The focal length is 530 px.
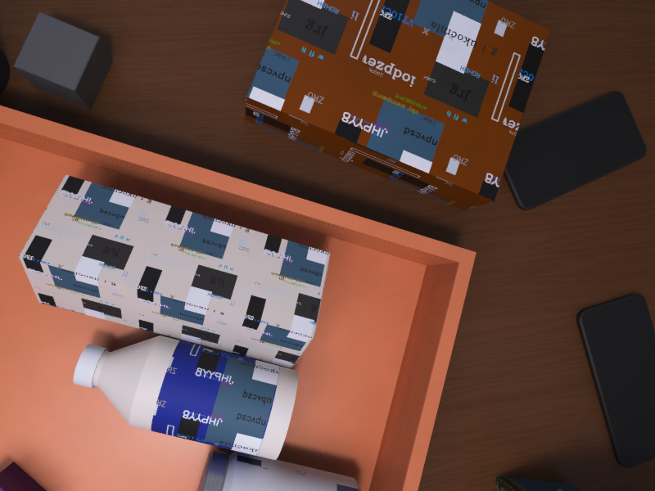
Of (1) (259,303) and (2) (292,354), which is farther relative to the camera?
(2) (292,354)

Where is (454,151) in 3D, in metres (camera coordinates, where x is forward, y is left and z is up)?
(0.431, -0.103, 0.076)

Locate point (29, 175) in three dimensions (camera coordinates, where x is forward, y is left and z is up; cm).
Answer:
(43.0, 24.0, 5.6)

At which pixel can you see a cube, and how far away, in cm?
(64,60), 39.9 cm

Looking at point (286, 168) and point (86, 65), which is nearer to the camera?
point (86, 65)

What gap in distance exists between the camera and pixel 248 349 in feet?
1.33

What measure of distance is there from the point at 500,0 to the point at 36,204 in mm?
457

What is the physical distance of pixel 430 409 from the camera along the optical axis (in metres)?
0.40

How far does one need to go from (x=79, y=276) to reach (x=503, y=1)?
0.45 m

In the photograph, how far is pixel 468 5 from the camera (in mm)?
443

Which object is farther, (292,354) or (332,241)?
(332,241)

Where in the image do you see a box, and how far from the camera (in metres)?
(403, 88), 0.428 metres

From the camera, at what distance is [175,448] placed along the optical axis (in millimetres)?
433

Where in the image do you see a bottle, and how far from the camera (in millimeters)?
(195, 393), 374 millimeters

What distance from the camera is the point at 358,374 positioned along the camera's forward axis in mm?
462

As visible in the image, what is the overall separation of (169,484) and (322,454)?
12.6cm

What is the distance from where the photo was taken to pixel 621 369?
49.9cm

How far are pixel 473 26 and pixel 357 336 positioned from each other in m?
0.28

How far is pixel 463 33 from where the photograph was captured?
0.44 m

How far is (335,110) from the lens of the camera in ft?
1.37
